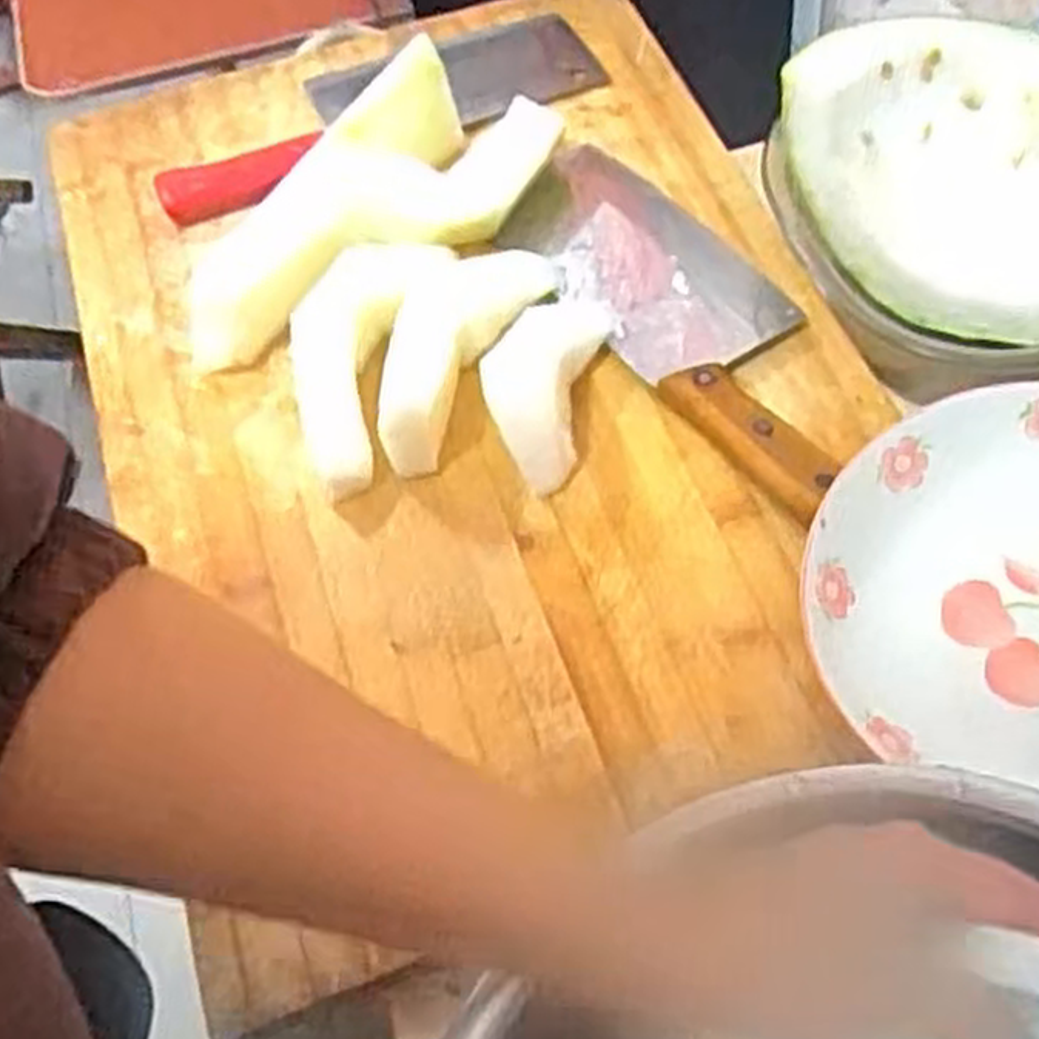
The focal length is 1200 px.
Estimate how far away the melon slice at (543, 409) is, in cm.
57.5
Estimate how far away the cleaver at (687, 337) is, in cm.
60.0
